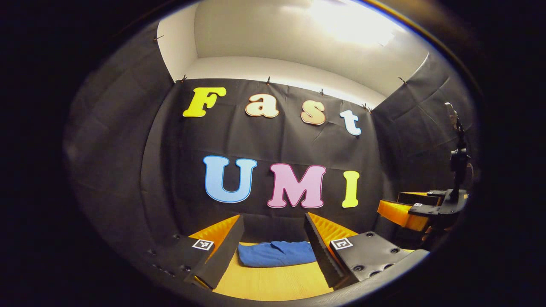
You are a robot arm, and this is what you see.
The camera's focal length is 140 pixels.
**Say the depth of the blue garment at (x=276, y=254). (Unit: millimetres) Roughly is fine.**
558

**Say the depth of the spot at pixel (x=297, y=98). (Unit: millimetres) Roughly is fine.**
1024

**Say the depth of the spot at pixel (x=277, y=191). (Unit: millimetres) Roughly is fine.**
801

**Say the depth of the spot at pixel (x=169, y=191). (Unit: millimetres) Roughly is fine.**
670

